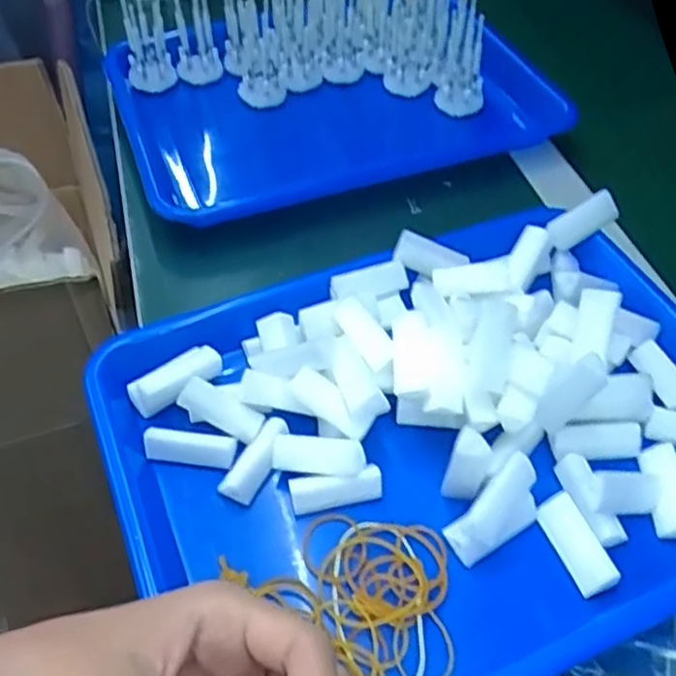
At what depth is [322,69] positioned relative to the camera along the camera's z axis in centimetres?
60.9

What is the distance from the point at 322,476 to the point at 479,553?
8.4cm

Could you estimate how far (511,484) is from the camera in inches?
13.31

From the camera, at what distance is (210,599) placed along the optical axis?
0.227 metres

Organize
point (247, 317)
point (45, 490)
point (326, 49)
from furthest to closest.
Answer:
point (45, 490) → point (326, 49) → point (247, 317)

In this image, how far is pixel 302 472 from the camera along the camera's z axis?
0.356 metres

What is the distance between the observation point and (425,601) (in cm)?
31.8

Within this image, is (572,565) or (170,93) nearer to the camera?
(572,565)

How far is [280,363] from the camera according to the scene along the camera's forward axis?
1.215 ft

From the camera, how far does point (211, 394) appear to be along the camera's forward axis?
37.6 cm

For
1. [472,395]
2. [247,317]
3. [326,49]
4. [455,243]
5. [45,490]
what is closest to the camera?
[472,395]

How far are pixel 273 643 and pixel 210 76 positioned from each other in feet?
1.739

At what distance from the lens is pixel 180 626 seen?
0.220m

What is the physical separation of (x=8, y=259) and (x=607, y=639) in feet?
2.115

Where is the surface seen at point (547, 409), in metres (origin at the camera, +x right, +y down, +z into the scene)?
(0.106, 0.036, 0.353)

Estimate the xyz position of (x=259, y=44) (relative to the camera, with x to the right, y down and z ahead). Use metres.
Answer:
(-0.066, -0.245, 0.584)

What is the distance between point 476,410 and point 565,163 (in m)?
0.289

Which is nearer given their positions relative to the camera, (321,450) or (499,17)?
(321,450)

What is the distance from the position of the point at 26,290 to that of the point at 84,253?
28.1 cm

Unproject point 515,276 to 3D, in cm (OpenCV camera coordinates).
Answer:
(11.2, -3.9, 44.3)

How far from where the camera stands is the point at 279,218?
19.76 inches

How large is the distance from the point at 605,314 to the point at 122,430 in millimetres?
265
